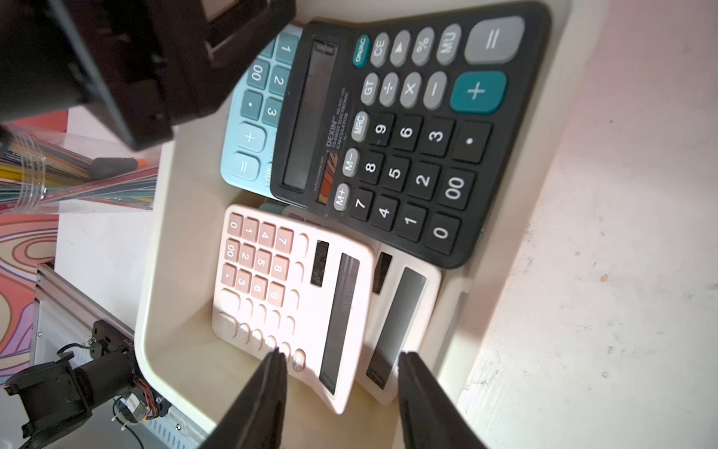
I want to know how far the black rectangular calculator near <389, 136> is from the camera. 15.1 cm
How much farther from the viewer is the pale blue calculator near <249, 117> than the point at <477, 22>? 7.0 cm
camera distance: the point at <584, 253> less than the point at <457, 415>? No
Estimate depth: the point at <254, 320>. 21.1 cm
Could you estimate how far the point at <216, 319> is from the camera? 22.3 cm
